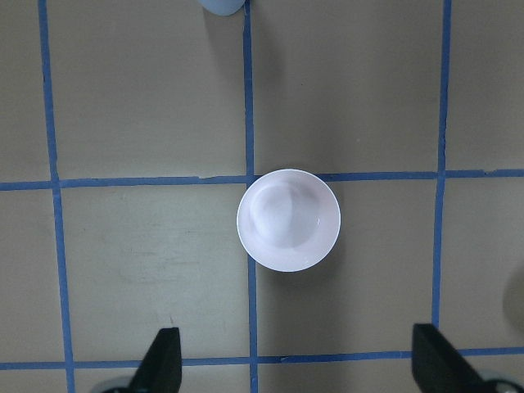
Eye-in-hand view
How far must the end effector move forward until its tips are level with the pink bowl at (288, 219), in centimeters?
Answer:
about 32 cm
